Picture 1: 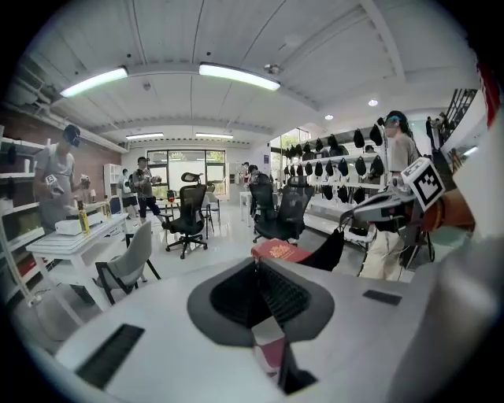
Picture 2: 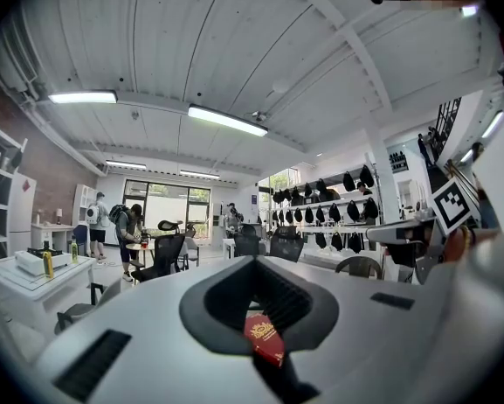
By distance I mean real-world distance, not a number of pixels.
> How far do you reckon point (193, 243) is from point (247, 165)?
~2.67 m
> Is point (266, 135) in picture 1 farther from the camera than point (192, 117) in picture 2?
yes
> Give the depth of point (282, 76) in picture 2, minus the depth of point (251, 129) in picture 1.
-2.32 m
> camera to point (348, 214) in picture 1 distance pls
~1.41 m
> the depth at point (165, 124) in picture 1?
~2.43 m
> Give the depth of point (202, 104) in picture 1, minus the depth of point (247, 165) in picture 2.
-1.81 m
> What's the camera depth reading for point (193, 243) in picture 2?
~2.70 m
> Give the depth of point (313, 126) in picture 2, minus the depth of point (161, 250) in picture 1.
0.60 m
